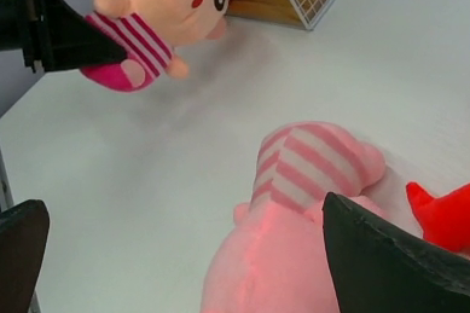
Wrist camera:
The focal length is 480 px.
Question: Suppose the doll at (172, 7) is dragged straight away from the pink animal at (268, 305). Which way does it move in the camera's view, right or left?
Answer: left

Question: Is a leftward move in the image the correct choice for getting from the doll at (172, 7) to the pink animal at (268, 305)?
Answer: no

